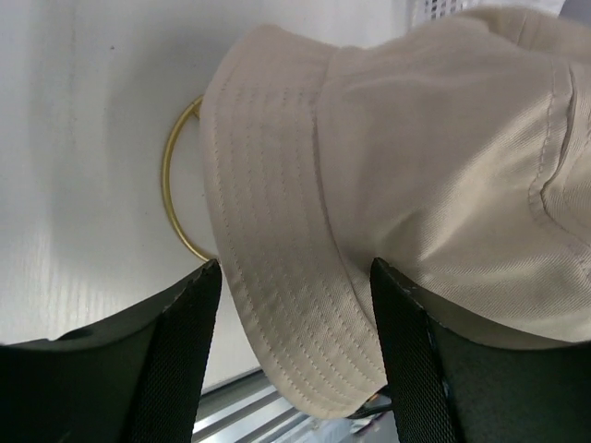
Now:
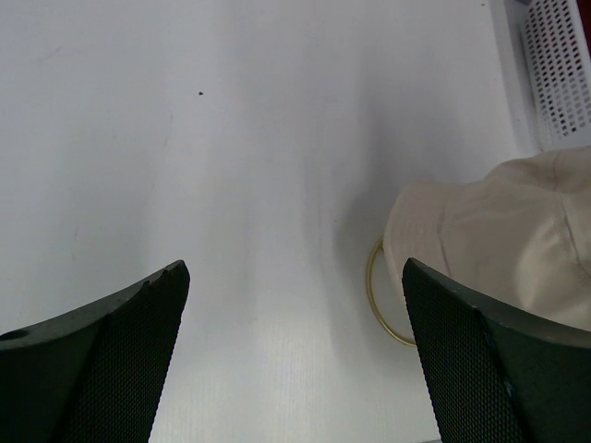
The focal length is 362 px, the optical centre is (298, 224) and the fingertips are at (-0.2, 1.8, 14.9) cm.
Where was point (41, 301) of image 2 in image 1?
out of view
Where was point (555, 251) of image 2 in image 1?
[523, 167]
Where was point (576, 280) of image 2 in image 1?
[528, 216]
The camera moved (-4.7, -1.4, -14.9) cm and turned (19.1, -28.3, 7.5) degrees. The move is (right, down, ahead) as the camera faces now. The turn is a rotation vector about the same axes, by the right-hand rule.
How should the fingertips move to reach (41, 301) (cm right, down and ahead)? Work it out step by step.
In image 1: out of view, so can't triangulate
Estimated depth ≈ 27.8 cm
Right of the camera ≈ -20.1 cm
Down from the camera ≈ 6.0 cm
From the fingertips = (right, down, depth) - fingertips = (-20.1, 6.0, 27.8) - (-0.2, 1.8, 14.9) = (-19.9, 4.2, 12.9) cm
Between the fingers? no
